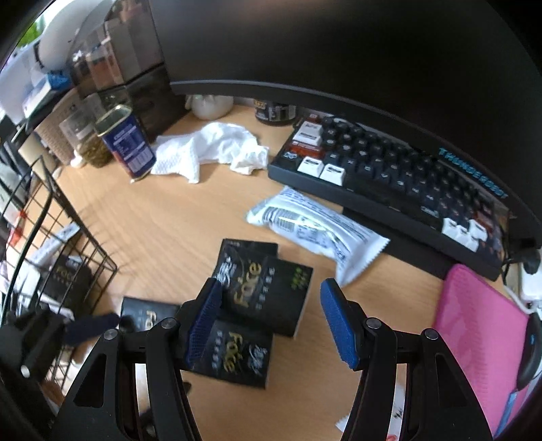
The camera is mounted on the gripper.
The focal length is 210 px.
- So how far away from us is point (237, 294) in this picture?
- 121 millimeters
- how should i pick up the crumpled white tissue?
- pinch it lightly from above, since it's soft and will just bunch up.
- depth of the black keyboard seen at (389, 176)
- 182 millimeters
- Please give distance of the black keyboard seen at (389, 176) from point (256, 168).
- 143 millimeters
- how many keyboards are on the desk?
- there's just one keyboard.
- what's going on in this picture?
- a gripper with blue-tipped fingers is reaching over a cluttered wooden desk with dark boxes, a keyboard, a monitor and a few other bits on it.
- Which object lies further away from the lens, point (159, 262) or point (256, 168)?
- point (256, 168)
